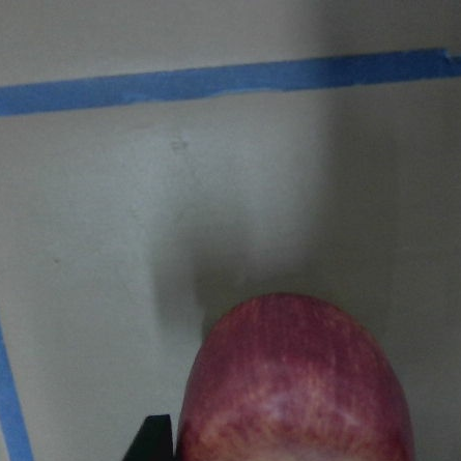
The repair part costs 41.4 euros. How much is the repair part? 41.4 euros
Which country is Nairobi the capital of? Kenya
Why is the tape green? It isn't green; the tape is blue.
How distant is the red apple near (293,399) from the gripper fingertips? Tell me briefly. The red apple near (293,399) lies roughly 0.034 metres from the fingertips.
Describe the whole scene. A dark red, apple-like fruit with faint lighter streaks fills the bottom of the view, with a small black part beside it on the left. Behind it is a plain greyish surface with strips of blue tape along the top and the lower left. The lighting is dim, and soft shadows fall across the surface.
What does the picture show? A round, dark red fruit that looks like an apple is in front of a pale surface marked with blue tape.
